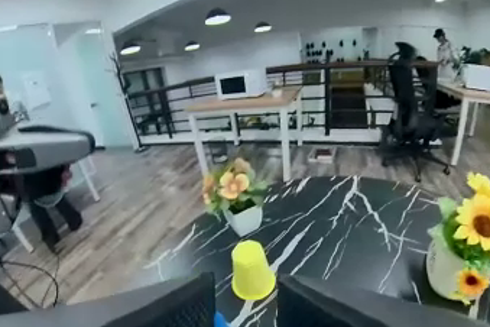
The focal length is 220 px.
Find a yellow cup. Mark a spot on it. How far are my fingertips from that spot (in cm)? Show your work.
Where the fingertips would meet: at (233, 271), depth ≈ 10.7 cm
Yellow cup: at (255, 279), depth ≈ 31.9 cm
Forward = object depth - fingertip depth = 31.9 - 10.7 = 21.2 cm
Right of the fingertips ≈ 2.0 cm
Down from the fingertips ≈ 11.9 cm
Straight-line distance = √(forward² + right² + down²) = √(21.2² + 2.0² + 11.9²) = 24.4 cm
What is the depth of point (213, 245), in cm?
45.4
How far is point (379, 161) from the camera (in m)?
2.12
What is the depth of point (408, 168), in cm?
190.5
